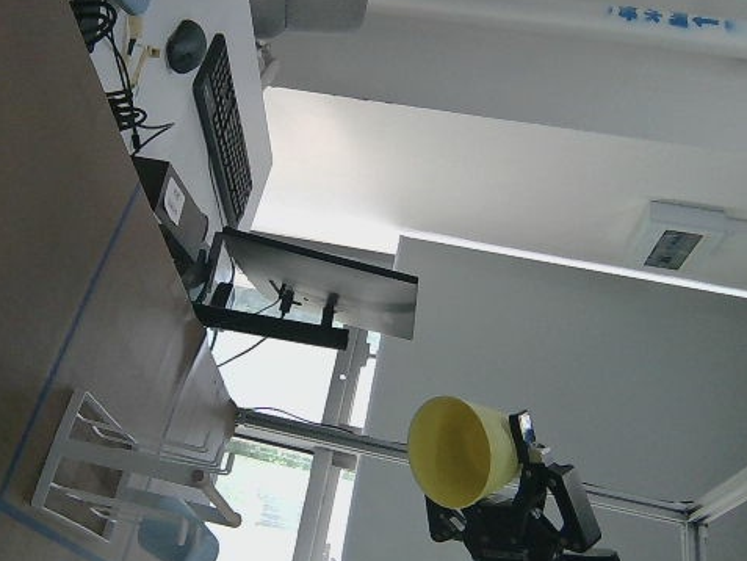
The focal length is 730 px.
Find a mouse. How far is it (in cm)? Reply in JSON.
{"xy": [185, 44], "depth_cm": 115.7}
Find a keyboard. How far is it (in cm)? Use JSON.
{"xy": [213, 80], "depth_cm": 132.1}
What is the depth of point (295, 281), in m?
1.272
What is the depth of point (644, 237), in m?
2.536
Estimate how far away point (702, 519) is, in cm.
138.1
